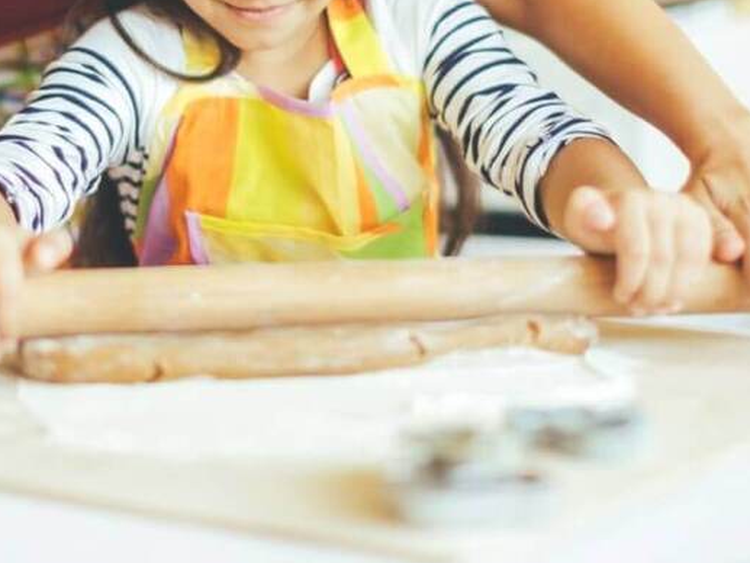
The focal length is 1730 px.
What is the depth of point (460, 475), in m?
0.661
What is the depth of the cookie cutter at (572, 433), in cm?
76.2
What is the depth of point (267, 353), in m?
0.919
